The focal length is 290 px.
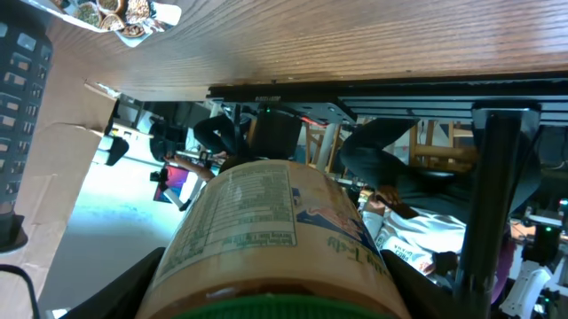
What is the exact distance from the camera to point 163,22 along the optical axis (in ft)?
0.631

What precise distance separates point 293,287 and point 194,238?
0.027 meters

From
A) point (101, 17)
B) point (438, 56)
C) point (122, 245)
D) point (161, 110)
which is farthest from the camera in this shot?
point (161, 110)

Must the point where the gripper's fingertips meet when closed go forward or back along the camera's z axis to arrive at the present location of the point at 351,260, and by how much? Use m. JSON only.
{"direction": "back", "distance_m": 0.034}

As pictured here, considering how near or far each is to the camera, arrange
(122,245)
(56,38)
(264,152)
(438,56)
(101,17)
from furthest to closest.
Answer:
1. (122,245)
2. (56,38)
3. (264,152)
4. (438,56)
5. (101,17)

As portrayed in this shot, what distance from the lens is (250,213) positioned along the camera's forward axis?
2.74 inches

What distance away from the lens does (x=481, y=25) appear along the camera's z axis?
7.02 inches

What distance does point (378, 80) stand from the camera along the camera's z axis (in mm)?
286

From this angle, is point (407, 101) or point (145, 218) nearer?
point (407, 101)

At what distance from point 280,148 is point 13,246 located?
0.323 metres

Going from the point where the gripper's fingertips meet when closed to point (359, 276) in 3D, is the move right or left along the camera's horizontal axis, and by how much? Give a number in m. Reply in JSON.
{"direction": "right", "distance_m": 0.016}

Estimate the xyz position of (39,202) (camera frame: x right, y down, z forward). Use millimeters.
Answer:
(-588, 109, 691)

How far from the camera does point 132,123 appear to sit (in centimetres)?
472.9

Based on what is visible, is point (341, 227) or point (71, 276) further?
point (71, 276)

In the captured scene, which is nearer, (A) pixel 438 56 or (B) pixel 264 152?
(A) pixel 438 56

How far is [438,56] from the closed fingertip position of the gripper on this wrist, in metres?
0.209

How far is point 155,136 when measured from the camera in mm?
4411

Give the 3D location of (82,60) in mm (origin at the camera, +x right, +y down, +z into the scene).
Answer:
(-376, -185, 539)

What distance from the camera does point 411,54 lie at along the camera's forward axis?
22.8cm

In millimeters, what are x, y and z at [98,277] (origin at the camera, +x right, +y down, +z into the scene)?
(-2491, 1633, 3868)

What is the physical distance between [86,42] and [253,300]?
1.696ft

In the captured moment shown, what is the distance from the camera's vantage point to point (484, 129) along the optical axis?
0.804ft

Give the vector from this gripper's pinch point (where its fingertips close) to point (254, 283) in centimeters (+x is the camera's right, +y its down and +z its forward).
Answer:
(-0.5, -1.2, -4.2)

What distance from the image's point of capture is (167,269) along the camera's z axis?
64 mm

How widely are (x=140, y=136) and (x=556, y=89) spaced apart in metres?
4.957

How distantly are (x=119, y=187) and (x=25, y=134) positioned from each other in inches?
173.62

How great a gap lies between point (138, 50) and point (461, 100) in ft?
1.304
